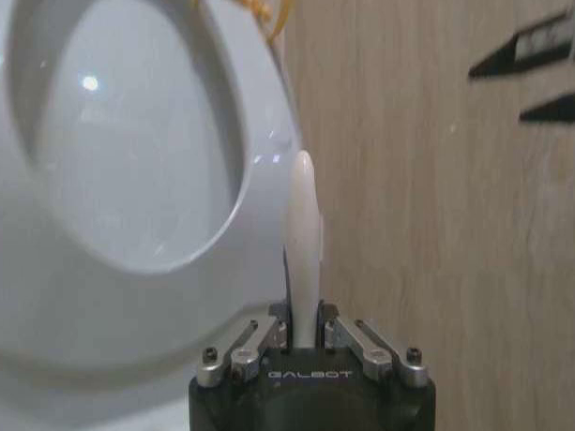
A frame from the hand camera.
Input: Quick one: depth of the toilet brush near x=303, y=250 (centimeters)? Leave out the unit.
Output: 17.1
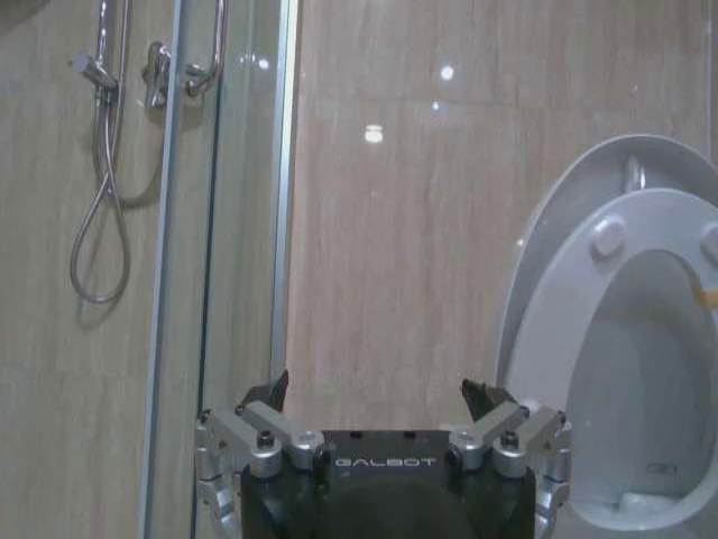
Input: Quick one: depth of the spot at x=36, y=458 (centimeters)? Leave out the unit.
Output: 88.7
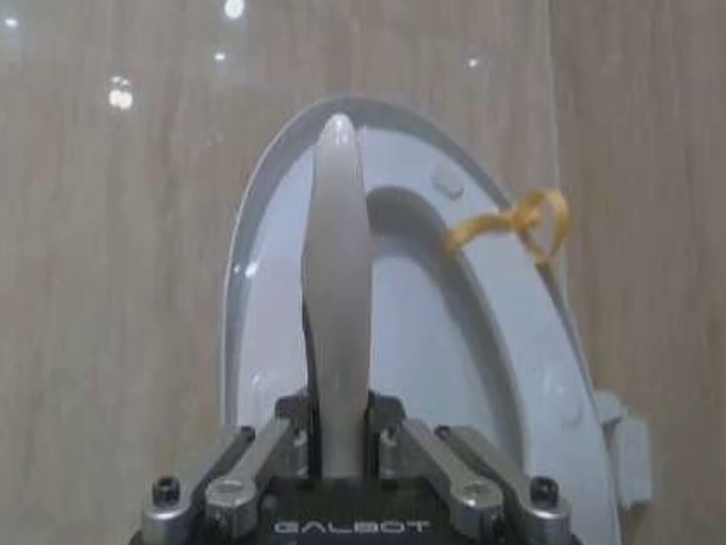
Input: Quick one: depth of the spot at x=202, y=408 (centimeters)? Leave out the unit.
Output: 75.1
